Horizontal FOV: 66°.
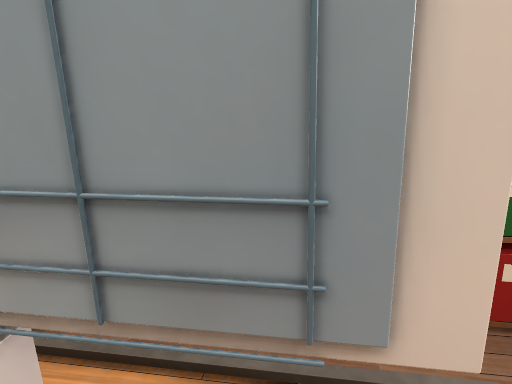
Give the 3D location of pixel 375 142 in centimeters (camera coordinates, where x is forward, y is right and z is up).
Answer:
(21.8, 6.6, 2.7)

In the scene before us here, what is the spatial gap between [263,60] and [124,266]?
16.5cm

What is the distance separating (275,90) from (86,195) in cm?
13.9

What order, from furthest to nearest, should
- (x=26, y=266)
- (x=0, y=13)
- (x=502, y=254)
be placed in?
(x=502, y=254)
(x=26, y=266)
(x=0, y=13)

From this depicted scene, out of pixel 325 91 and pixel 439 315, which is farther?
pixel 439 315

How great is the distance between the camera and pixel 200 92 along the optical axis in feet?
0.746

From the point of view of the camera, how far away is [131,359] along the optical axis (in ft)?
2.276

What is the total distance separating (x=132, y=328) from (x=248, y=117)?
0.605 ft

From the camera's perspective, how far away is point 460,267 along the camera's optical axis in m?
0.238

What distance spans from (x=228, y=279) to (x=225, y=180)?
6.6 cm

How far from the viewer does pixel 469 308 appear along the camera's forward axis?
9.63 inches

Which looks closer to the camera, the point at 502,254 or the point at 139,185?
the point at 139,185

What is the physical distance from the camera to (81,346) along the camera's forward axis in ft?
2.359

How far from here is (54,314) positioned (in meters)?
0.296

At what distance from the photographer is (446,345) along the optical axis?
0.255 m

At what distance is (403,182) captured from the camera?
0.754ft

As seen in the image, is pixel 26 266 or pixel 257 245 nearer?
pixel 257 245

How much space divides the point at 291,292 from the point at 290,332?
0.030 m

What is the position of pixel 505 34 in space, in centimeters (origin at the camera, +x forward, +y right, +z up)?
(20.0, 12.6, 7.9)

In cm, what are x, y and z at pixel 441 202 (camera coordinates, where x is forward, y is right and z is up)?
(22.9, 10.8, -0.6)

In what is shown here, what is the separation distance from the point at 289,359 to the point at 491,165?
6.79 inches

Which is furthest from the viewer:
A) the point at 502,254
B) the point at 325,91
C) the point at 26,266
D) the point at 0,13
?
the point at 502,254

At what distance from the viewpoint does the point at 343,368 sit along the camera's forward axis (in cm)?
64.8
